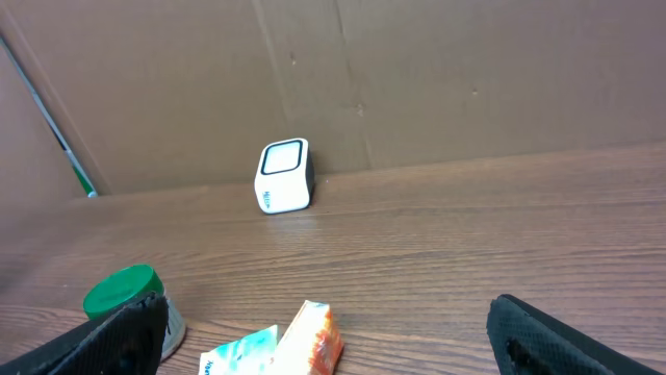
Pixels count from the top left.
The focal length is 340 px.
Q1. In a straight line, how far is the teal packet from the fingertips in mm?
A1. 227 millimetres

